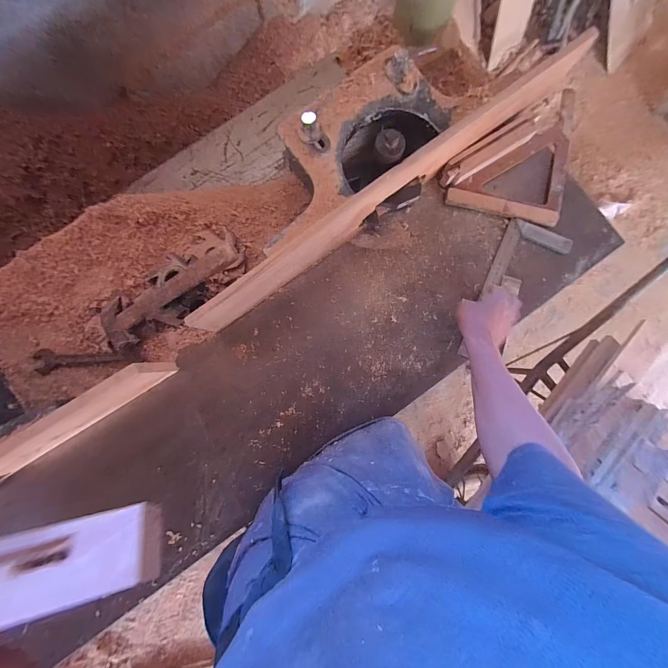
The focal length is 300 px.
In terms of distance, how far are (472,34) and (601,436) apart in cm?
161.7

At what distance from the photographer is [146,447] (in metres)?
0.58

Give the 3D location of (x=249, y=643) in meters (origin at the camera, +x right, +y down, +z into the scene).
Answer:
(-0.067, 0.246, 0.237)

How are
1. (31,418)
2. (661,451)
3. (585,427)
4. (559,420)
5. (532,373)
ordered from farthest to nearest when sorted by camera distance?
(532,373) → (559,420) → (585,427) → (661,451) → (31,418)

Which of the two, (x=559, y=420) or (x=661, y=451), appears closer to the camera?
(x=661, y=451)

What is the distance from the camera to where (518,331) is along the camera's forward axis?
4.724 feet

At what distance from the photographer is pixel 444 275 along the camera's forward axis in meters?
0.61

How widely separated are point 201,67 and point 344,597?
1.49 metres

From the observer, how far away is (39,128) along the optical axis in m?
0.90

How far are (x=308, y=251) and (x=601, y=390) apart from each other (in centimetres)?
83.9

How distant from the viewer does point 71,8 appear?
76.6 cm

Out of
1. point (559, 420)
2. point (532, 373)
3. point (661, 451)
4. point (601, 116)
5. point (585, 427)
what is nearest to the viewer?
point (661, 451)

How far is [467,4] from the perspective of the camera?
1.19m

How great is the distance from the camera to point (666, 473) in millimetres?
540

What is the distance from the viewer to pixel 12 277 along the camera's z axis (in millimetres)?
602

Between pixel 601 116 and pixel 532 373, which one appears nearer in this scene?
pixel 532 373

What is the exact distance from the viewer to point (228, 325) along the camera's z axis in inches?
23.02

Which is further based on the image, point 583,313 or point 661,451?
point 583,313

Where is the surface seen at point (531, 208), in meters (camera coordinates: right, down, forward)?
(0.395, -0.250, 0.595)

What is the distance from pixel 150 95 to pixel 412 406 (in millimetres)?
1577

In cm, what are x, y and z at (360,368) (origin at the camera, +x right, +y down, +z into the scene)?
(5.2, 6.9, 58.7)

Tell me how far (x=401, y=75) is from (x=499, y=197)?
0.29 metres

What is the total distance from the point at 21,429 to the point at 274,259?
47.9cm
